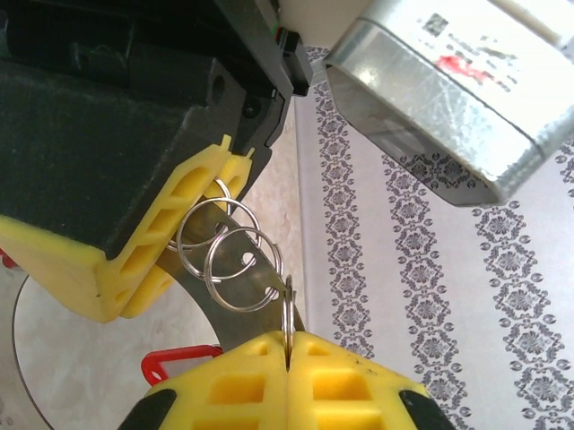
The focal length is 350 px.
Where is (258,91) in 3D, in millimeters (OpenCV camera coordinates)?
(-8, -36, 100)

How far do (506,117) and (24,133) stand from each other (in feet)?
0.315

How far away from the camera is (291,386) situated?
0.216 feet

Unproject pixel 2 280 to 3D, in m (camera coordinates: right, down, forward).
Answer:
(-0.200, 0.044, 0.245)

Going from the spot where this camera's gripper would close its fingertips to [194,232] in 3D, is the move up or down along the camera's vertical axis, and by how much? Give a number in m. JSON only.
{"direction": "up", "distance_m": 0.031}

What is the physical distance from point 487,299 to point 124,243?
59.8 cm

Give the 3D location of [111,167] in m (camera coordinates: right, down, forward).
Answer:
(-0.036, -0.011, 0.072)

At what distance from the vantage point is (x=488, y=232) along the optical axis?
0.577 metres

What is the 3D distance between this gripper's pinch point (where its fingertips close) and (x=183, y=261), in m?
0.039

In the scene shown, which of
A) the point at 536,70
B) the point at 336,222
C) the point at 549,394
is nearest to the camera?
the point at 536,70

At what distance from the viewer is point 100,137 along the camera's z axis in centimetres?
7.2

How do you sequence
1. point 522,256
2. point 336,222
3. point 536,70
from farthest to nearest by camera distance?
point 336,222, point 522,256, point 536,70

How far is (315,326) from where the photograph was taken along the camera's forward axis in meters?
0.654

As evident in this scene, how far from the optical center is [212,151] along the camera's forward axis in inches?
3.38

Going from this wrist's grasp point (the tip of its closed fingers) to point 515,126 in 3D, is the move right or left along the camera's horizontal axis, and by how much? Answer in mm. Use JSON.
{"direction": "right", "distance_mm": 40}

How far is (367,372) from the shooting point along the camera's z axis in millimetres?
70

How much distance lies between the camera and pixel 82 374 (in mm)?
278

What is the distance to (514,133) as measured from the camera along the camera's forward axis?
62mm

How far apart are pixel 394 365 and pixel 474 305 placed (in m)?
0.162

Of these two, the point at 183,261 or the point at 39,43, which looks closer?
the point at 39,43

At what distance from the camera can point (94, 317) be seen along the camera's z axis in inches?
3.85

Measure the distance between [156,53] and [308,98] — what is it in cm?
83.3

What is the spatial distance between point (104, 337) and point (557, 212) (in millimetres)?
632

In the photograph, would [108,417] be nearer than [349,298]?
Yes

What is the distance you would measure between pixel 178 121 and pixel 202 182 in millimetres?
25

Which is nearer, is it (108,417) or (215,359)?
(215,359)

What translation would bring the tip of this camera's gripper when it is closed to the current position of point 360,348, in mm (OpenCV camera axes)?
(128, 192, 520)
